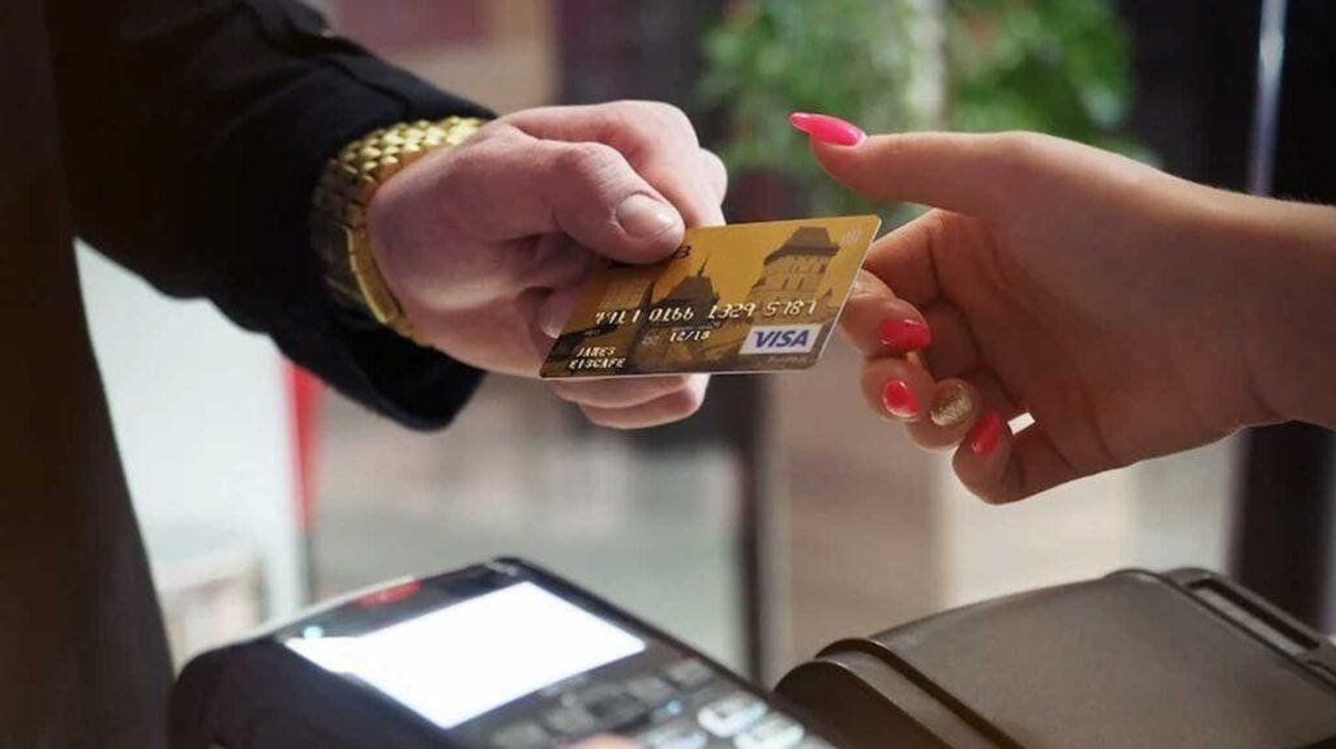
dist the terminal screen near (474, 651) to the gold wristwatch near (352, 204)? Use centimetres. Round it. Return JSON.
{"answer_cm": 16}

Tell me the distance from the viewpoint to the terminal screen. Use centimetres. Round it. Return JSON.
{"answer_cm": 48}

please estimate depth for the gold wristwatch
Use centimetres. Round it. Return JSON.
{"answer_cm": 59}

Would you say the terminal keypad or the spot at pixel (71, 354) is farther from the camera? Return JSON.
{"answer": "spot at pixel (71, 354)"}

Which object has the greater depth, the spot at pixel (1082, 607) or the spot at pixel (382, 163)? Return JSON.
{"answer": "spot at pixel (382, 163)"}

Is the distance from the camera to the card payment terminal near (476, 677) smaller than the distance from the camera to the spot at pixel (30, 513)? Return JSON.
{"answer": true}

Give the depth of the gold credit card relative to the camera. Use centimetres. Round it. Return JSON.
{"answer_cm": 48}

